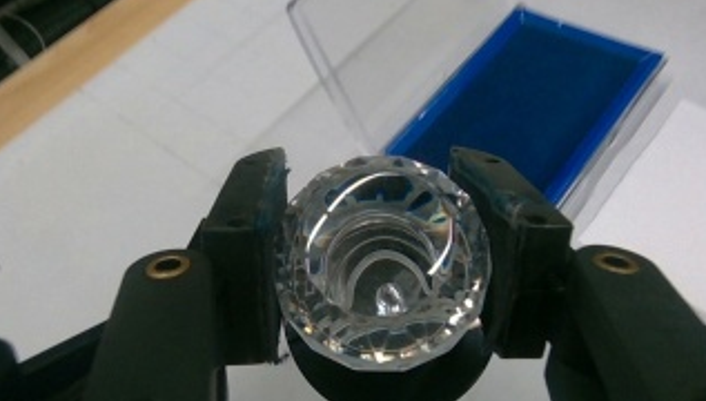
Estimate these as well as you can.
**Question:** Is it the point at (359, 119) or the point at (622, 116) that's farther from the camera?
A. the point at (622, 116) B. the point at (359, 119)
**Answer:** B

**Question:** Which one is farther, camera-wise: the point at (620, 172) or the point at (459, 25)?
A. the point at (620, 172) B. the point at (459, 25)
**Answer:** B

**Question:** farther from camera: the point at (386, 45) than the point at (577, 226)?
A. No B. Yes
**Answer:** B

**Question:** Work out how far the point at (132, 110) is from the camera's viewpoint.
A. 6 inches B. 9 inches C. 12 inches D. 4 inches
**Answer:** C

